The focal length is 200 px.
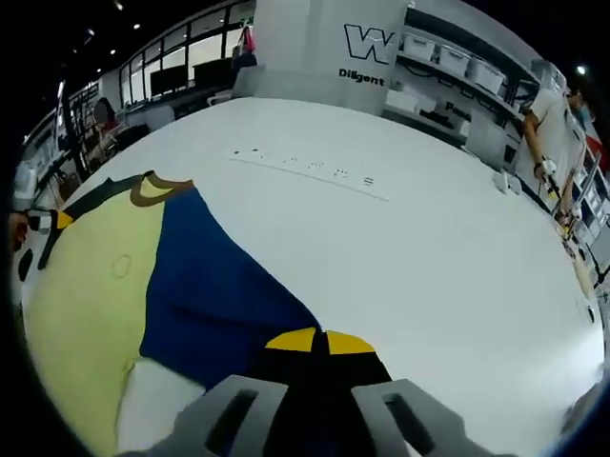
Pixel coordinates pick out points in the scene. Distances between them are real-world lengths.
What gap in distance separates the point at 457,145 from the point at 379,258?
6.725ft

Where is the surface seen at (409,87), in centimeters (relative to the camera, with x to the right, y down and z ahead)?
(89.2, -146.4, 137.0)

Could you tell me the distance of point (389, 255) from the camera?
0.194 meters

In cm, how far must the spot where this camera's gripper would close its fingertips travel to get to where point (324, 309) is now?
2.2

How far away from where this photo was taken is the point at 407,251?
0.200 m

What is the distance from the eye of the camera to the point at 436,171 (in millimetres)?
370

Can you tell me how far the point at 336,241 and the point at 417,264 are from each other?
8.9 centimetres

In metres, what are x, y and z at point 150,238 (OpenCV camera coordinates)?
(-0.185, 0.000, 0.166)

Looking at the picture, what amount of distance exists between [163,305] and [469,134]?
5.790 feet

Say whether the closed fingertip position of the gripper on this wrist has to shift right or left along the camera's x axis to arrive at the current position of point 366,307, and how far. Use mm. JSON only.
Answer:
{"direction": "right", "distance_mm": 29}

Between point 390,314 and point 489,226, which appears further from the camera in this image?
point 489,226

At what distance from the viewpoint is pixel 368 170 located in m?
0.311

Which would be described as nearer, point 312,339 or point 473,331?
point 312,339

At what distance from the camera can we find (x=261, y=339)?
11.9cm

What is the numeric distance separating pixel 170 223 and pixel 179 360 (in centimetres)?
15.1

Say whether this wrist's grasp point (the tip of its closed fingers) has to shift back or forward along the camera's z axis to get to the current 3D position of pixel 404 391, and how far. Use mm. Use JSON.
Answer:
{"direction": "back", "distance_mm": 79}

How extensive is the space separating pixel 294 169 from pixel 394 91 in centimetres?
167.8

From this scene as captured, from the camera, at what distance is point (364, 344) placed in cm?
8.7

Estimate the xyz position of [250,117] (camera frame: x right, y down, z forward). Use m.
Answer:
(-0.195, -0.355, 0.487)

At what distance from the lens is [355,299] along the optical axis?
15.8cm

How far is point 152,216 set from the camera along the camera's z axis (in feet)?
0.613

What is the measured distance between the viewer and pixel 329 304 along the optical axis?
0.502 ft

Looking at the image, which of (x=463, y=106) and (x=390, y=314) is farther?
(x=463, y=106)

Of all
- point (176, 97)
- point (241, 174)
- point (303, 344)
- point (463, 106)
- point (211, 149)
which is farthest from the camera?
point (463, 106)

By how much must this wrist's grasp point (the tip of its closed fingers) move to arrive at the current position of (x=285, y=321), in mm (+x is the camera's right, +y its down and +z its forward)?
(-33, 2, 2)

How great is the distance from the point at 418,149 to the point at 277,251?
489 millimetres

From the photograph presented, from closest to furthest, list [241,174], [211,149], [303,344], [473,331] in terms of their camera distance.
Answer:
[303,344] < [473,331] < [241,174] < [211,149]
